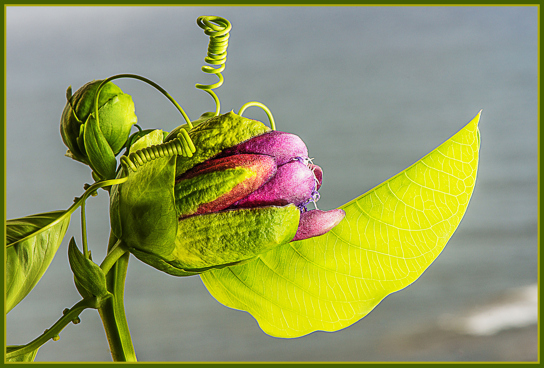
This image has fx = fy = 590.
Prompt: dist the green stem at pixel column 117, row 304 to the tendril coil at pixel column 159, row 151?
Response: 5.4 centimetres

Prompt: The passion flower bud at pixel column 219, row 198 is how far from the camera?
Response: 15.6 centimetres

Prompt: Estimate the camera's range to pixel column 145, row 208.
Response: 15.7 centimetres

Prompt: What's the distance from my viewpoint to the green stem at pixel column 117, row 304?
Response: 18.0 centimetres

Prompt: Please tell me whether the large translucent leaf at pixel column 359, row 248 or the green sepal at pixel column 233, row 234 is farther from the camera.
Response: the large translucent leaf

